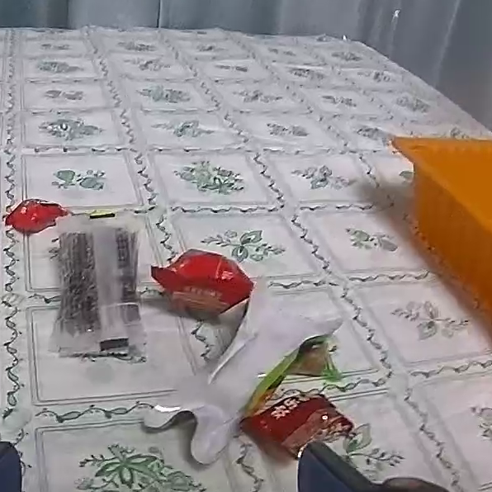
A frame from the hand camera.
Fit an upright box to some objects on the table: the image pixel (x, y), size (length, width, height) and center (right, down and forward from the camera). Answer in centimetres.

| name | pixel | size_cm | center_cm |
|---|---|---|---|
| white plastic wrapper | [268, 333] | [9.9, 4.0, 2.9] | [-0.1, 6.1, 29.0] |

